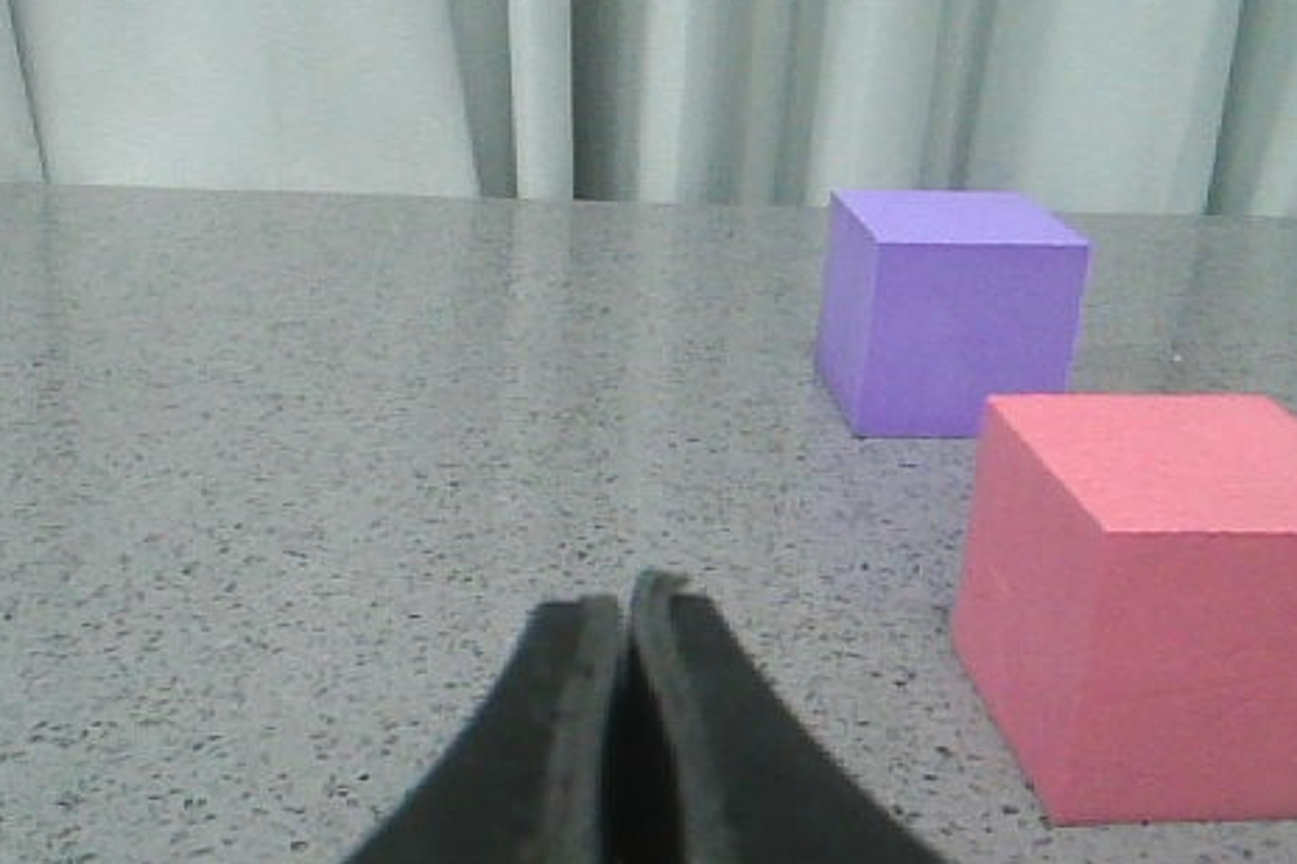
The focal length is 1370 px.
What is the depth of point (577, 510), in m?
0.352
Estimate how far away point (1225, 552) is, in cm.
22.8
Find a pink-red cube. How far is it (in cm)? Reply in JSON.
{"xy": [1192, 641], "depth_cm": 23.4}
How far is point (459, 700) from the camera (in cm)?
27.3
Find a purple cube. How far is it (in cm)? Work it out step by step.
Location: (951, 308)
Endpoints: (820, 314), (1080, 314)
Apparent size = 1080 - 820 = 260 px
True size ~ 8.1 cm
Depth = focal length * true size / apparent size = 1370 * 8.1 / 260 = 42.7 cm
